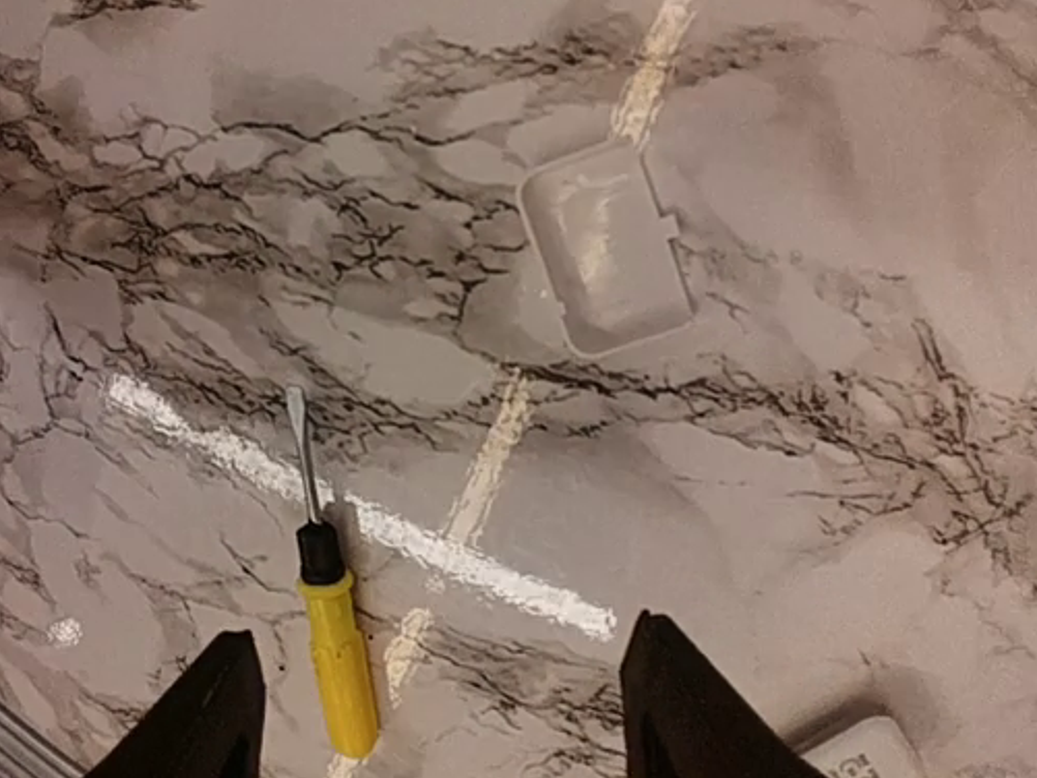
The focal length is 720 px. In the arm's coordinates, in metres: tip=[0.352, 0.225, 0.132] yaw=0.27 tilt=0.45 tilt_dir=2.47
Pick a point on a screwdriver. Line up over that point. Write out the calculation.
Screwdriver: pixel (326, 584)
Going straight down, the gripper lands at: (545, 431)
Error right in the picture ≈ -0.068 m
Error up in the picture ≈ -0.054 m
Picture right, in the arm's axes = (cos(yaw), sin(yaw)) = (cos(0.27), sin(0.27)) = (0.964, 0.267)
Picture up, in the arm's axes = (-sin(yaw), cos(yaw)) = (-0.267, 0.964)
Move = error right · picture right + error up · picture up = -0.068 · (0.964, 0.267) + (-0.054) · (-0.267, 0.964) = (-0.051, -0.070) m
Goal = tip + move = (0.352, 0.225) + (-0.051, -0.070) = (0.301, 0.155) m
Distance to move = √((-0.051)² + (-0.070)²) = 0.087 m
Lined up to begin with (within 0.02 m)? 0.087 ≥ 0.02, so no
